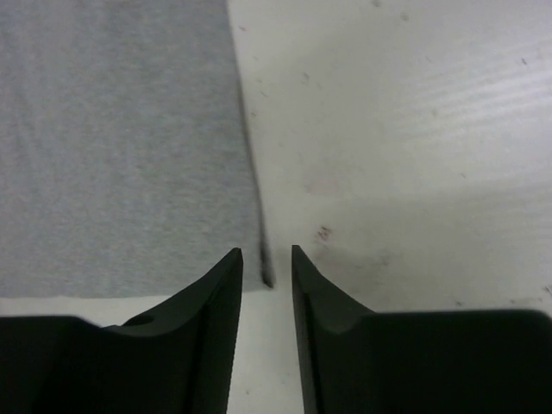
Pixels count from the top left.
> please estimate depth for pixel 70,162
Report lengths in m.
0.279 m.
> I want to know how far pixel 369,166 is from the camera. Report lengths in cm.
15.9 cm.
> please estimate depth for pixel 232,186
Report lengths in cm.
19.9 cm.
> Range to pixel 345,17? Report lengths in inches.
6.2 in.
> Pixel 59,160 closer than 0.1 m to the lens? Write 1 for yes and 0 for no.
0
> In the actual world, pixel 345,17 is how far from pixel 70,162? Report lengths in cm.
24.3 cm.
